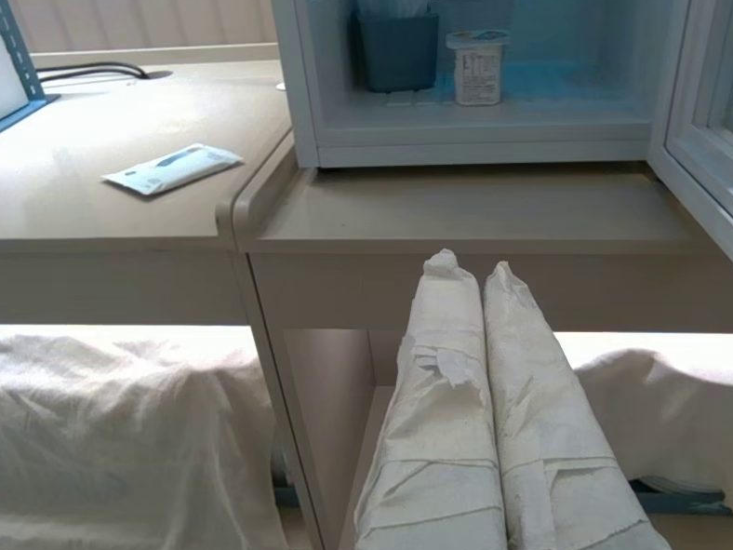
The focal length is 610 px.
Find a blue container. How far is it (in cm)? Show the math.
Position in the image: (397, 39)
Endpoints: (361, 55), (437, 51)
Span in the image = √((437 - 361)² + (55 - 51)²) = 76 px
Actual span ≈ 8.2 cm
Distance = focal length × actual span / span in the image = 610 × 8.2 / 76 = 65.8 cm
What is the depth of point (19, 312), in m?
0.61
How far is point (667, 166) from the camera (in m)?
0.52
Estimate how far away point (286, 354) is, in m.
0.64
